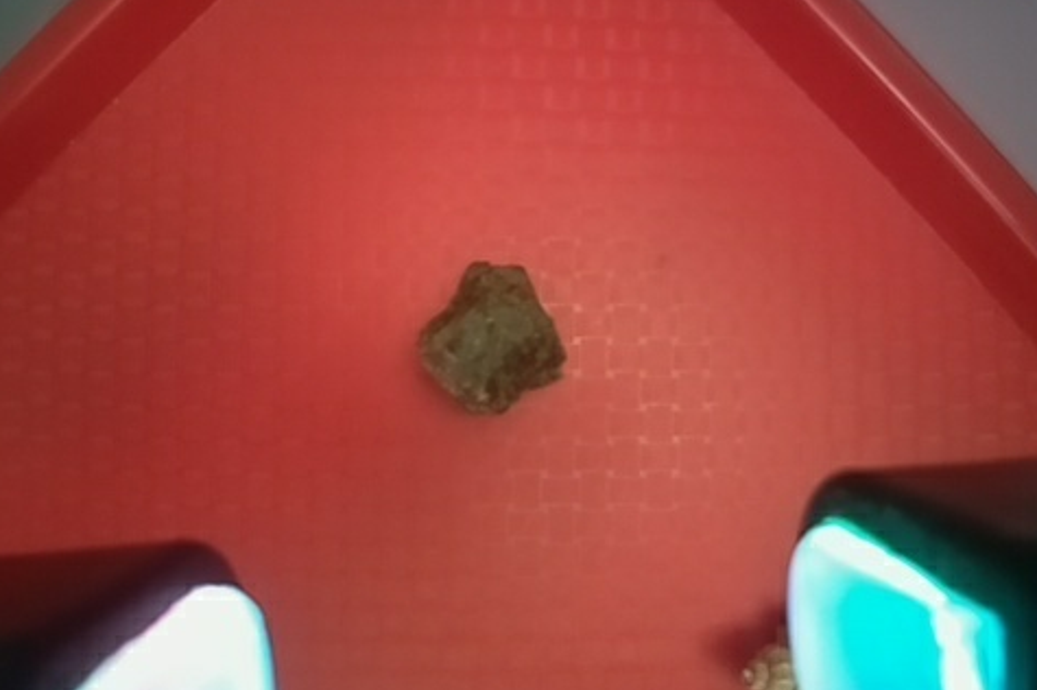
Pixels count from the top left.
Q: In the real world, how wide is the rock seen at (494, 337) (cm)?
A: Something like 3 cm.
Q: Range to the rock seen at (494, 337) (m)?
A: The rock seen at (494, 337) sits about 0.16 m away.
